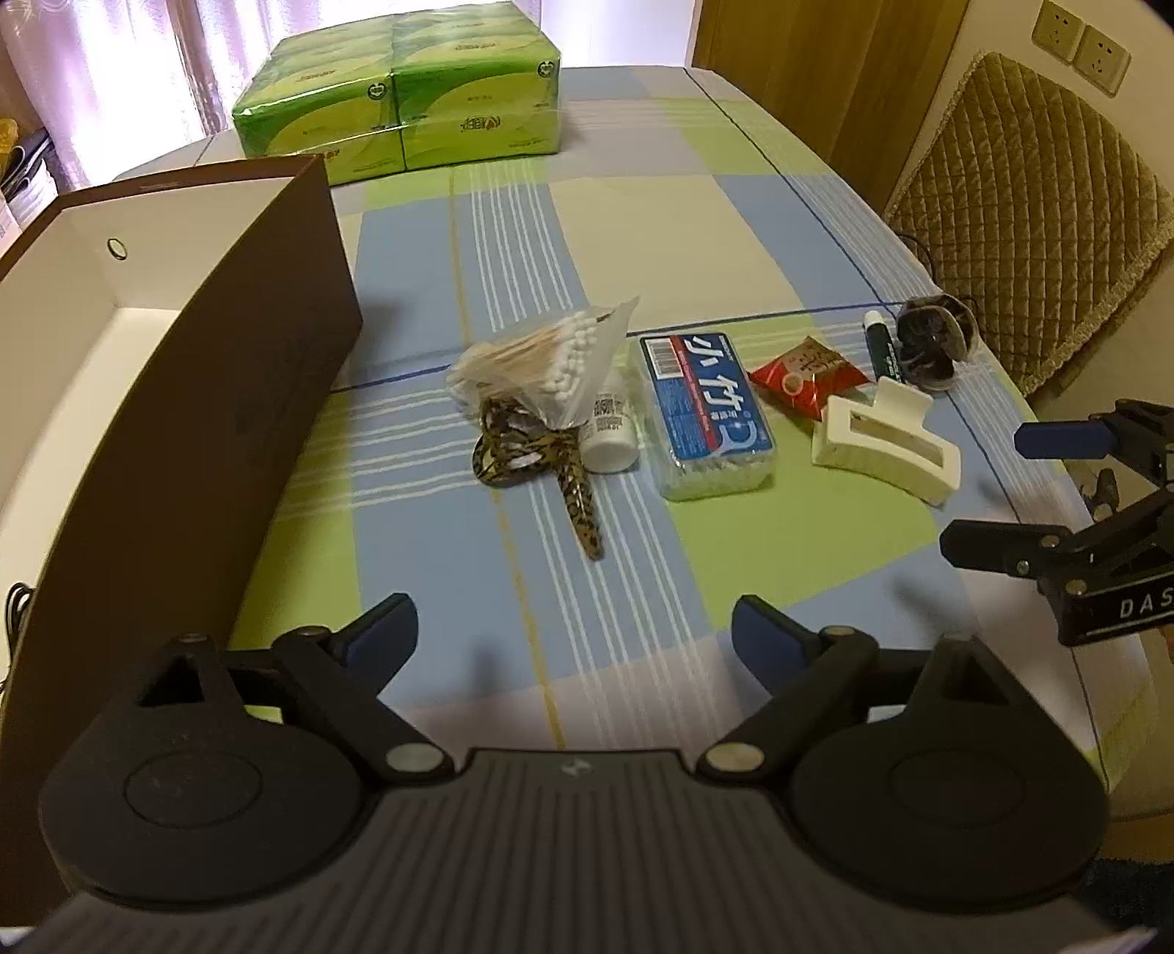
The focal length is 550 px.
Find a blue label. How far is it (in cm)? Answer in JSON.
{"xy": [706, 402], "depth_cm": 24.9}
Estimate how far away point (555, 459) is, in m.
0.253
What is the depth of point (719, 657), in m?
0.219
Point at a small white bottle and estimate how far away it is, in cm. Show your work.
Location: (609, 448)
Edges: (582, 425), (632, 417)
Apparent size = sqrt((632 - 582)**2 + (425 - 417)**2) = 51 px
Real size ~ 2.3 cm
Depth = focal length * real size / apparent size = 550 * 2.3 / 51 = 24.8 cm
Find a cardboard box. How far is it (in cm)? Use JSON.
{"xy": [181, 319], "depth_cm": 14.5}
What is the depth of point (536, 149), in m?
0.403
